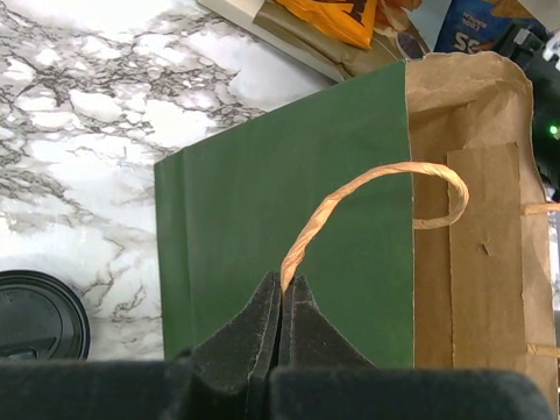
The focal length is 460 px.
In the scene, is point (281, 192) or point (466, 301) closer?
point (281, 192)

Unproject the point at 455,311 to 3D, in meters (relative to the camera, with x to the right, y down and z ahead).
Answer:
(0.105, 0.061, 0.265)

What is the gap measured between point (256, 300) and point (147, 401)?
82 mm

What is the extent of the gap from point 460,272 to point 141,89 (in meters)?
0.300

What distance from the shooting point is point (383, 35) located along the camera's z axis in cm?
47.4

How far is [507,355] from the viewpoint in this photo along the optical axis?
0.789 feet

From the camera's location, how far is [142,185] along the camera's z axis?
39.3 centimetres

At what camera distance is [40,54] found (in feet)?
1.192

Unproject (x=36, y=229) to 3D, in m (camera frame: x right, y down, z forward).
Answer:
(-0.181, 0.015, 0.348)

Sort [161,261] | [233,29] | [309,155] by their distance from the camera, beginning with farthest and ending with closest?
[233,29], [161,261], [309,155]

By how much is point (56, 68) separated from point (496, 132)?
0.326 metres

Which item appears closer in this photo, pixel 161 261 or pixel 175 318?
pixel 175 318

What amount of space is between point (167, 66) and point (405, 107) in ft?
0.966

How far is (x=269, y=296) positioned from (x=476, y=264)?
180 mm

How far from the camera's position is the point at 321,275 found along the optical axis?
0.204m

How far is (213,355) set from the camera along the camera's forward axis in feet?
0.266

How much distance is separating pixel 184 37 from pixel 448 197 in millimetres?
293

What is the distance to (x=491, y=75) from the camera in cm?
23.0

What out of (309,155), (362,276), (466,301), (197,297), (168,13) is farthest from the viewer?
(168,13)

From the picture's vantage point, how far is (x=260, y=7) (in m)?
0.436

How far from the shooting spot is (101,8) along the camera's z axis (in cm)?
39.2

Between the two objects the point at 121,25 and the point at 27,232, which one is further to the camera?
the point at 121,25

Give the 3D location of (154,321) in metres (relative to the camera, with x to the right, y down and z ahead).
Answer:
(-0.105, 0.094, 0.385)
